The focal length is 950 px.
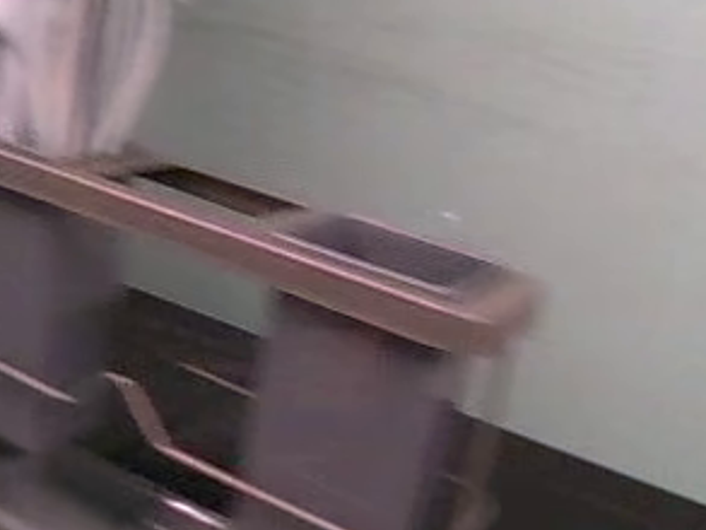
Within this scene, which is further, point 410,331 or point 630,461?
point 630,461

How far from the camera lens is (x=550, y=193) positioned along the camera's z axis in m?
0.825

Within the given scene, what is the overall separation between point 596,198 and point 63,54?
1.851 ft

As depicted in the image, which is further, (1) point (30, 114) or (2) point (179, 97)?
(2) point (179, 97)

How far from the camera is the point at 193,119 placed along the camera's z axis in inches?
37.73

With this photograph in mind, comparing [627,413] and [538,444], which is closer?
[538,444]

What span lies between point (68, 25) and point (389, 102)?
21.69 inches

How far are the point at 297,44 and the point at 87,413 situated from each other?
576mm

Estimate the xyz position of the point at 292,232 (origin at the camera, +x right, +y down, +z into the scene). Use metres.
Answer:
(-0.019, -0.010, 0.299)

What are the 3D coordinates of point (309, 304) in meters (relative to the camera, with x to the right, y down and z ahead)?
(-0.013, 0.012, 0.290)

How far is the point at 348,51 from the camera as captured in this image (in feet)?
2.869

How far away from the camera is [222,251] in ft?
0.958

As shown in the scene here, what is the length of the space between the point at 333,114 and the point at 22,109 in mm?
558

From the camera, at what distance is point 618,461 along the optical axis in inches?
33.43

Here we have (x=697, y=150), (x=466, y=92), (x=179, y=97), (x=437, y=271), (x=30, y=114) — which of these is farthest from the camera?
(x=179, y=97)

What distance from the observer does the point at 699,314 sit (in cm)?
79.5

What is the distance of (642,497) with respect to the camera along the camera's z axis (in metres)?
0.518

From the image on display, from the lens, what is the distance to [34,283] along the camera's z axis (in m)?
0.345

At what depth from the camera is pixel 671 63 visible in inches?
30.11

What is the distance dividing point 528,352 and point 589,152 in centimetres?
18.7

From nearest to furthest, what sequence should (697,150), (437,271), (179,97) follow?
(437,271) → (697,150) → (179,97)

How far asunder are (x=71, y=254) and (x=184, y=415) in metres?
0.190

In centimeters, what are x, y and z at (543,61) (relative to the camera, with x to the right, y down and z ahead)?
(15.9, -17.1, 80.5)
